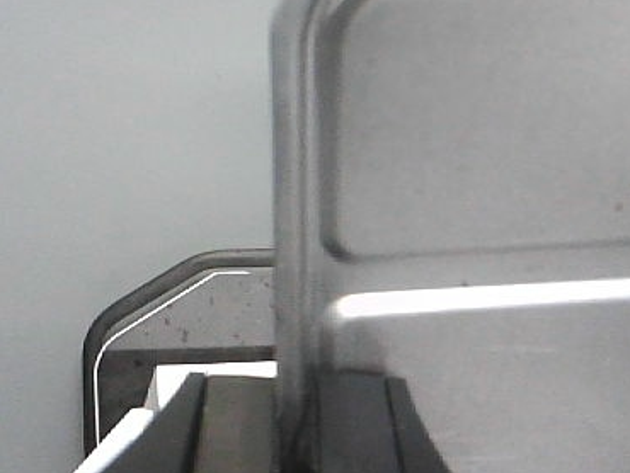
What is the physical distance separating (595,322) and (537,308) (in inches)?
0.40

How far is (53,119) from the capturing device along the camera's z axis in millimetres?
865

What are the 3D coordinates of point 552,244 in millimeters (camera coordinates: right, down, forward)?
(37, 1, 132)

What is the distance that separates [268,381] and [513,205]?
0.05m

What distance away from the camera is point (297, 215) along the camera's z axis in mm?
120

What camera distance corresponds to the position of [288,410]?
0.11m

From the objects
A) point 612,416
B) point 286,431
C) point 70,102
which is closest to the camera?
point 286,431

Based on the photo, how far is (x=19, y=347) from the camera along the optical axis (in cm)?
88.2

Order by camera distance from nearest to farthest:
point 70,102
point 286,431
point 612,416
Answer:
point 286,431, point 612,416, point 70,102

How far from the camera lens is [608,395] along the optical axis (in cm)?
14.1

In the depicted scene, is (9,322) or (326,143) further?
(9,322)

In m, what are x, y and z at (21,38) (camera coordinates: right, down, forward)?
(-0.313, -0.212, 0.886)

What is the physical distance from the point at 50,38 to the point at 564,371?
826 millimetres

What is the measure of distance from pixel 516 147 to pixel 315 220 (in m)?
0.03

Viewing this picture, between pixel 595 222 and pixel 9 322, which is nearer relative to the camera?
pixel 595 222

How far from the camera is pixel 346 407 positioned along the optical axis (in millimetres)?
108

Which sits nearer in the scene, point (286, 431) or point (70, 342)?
point (286, 431)

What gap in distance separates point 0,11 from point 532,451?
92.5 centimetres

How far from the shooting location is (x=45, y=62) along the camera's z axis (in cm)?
86.7

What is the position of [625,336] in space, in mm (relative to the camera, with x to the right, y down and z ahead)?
(50, 16, 138)

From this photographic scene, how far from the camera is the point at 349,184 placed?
0.406 feet

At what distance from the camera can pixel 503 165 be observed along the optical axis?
126 mm
